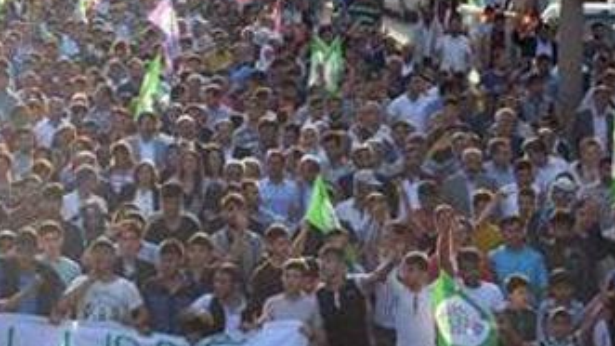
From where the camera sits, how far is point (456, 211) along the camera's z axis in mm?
19028

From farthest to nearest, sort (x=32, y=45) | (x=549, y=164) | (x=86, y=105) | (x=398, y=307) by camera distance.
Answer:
1. (x=32, y=45)
2. (x=86, y=105)
3. (x=549, y=164)
4. (x=398, y=307)

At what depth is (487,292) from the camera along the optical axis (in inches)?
628

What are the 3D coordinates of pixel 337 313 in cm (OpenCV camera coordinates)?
(18, 83, 1554)

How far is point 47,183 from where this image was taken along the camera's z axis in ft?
60.7

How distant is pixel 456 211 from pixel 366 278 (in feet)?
8.23

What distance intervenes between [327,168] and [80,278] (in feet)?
16.7

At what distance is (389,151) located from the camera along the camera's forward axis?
21.2 meters

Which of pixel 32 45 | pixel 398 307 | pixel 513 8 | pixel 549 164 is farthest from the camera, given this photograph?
pixel 513 8

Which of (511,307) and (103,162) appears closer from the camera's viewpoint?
(511,307)

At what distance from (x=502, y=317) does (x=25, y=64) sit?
13.3 m

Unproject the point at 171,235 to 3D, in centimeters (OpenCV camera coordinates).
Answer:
(-89, 41, 1729)

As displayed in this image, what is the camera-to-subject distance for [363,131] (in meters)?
22.6

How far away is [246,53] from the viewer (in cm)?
3090

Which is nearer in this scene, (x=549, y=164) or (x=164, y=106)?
(x=549, y=164)

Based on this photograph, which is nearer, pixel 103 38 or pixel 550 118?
pixel 550 118

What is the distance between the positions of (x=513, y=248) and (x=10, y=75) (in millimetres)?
10352

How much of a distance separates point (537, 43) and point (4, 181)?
16896 mm

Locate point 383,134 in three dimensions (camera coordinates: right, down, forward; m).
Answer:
(0.64, -0.32, 22.24)

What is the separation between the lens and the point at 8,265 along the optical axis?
52.9 feet

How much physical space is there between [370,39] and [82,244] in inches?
626

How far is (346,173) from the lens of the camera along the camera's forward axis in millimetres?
20429

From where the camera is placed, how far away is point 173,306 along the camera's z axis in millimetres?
15899
